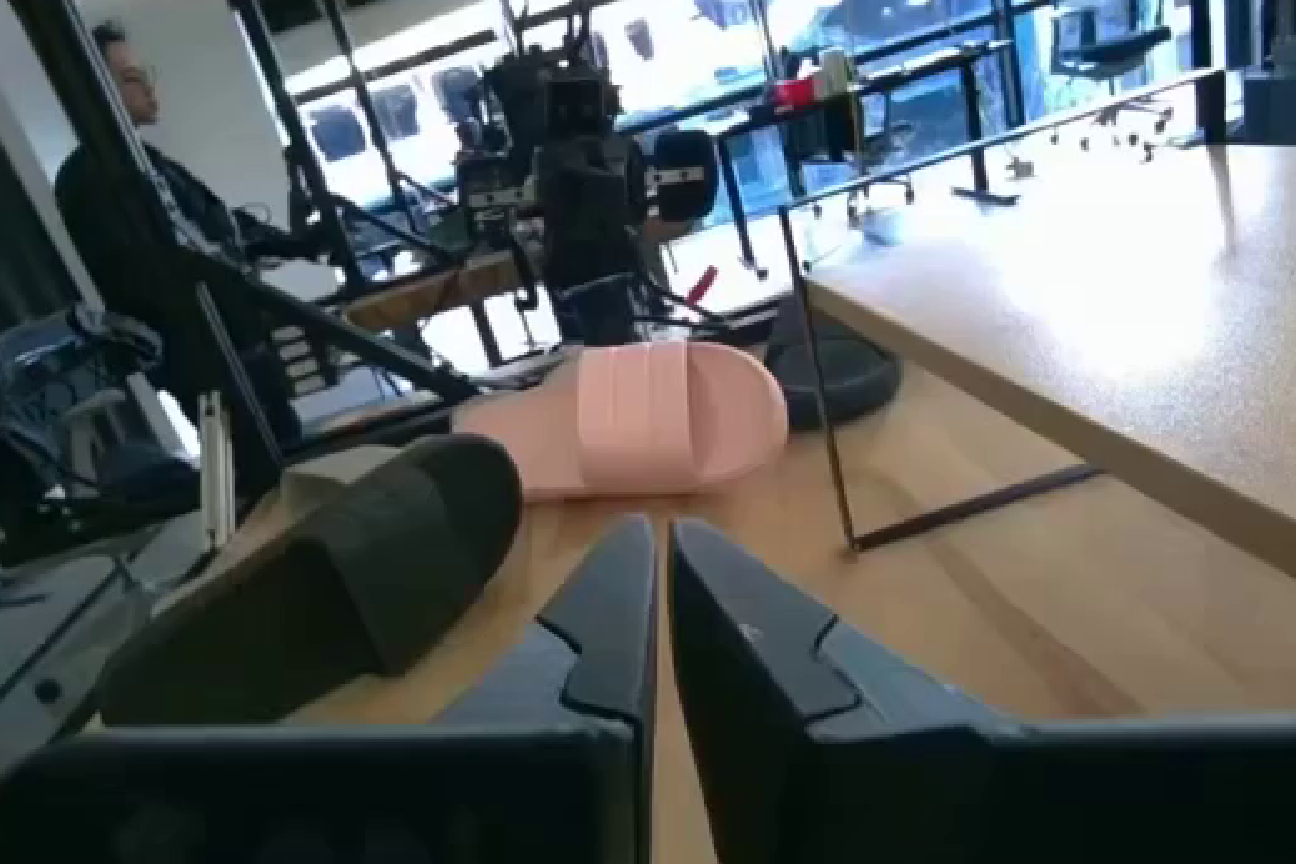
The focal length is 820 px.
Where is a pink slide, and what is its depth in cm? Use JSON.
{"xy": [650, 418], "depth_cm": 49.9}
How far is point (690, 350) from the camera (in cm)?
52.7
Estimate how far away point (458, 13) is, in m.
3.975
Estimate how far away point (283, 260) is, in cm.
198.1
